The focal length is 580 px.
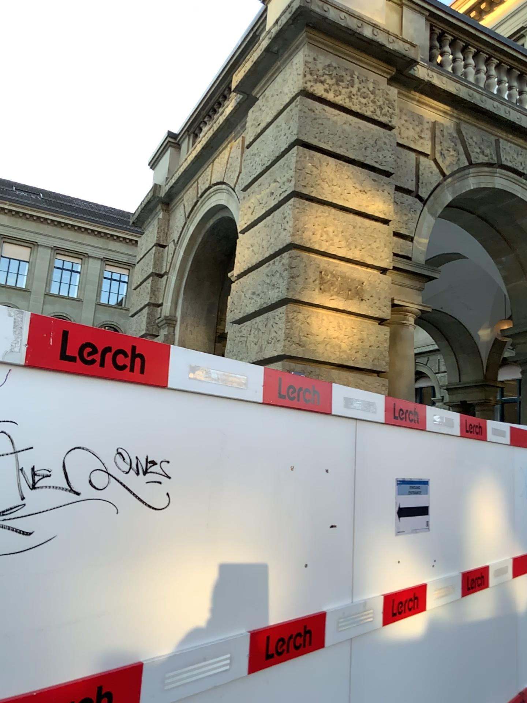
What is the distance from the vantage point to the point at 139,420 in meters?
1.90

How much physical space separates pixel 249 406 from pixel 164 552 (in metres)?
0.63

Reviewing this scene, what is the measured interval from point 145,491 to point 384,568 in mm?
1684

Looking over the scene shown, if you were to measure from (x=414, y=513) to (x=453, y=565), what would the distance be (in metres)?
0.67

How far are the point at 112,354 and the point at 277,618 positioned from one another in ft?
4.33

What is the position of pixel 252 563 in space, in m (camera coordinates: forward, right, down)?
(2.26, -0.04, 0.85)

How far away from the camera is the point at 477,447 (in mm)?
4109

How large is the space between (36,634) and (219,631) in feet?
2.45

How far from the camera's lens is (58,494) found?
1.65 m

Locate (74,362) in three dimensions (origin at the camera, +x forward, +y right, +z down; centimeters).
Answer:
(171, -55, 5)

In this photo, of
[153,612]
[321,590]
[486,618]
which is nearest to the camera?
[153,612]

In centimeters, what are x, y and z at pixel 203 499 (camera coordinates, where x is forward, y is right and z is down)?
(208, -21, 56)

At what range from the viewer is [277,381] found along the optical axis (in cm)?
244

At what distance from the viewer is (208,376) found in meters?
2.14

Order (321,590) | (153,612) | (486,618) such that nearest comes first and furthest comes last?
(153,612) < (321,590) < (486,618)

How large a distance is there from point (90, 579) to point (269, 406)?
97cm

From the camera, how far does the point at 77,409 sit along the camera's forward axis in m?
1.72

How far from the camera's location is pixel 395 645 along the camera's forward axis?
3.07 metres

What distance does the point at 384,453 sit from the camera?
3.12 m

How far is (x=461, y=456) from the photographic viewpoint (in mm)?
3891

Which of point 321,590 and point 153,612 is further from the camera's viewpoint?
point 321,590
